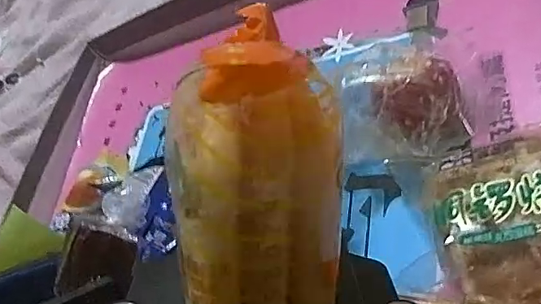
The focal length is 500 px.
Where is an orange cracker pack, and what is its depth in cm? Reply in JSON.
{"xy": [254, 220], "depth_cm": 6.4}
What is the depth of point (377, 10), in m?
0.231
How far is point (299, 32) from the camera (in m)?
0.255
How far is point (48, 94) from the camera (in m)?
0.379
